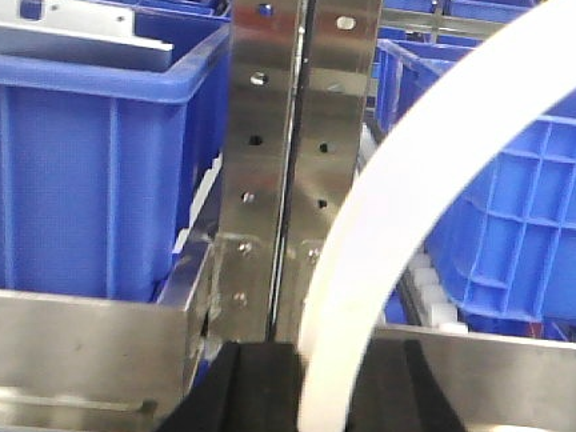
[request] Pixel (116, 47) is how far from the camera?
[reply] about 16.9in
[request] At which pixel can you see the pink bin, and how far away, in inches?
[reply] I can't tell, because I don't see any pink bin.
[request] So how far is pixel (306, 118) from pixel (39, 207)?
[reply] about 7.7in
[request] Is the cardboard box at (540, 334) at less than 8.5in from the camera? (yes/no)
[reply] I can't see the cardboard box here.
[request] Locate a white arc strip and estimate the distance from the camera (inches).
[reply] (343, 307), 3.8in
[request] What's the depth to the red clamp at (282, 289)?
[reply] I can't answer that: there isn't a red clamp in the photo.
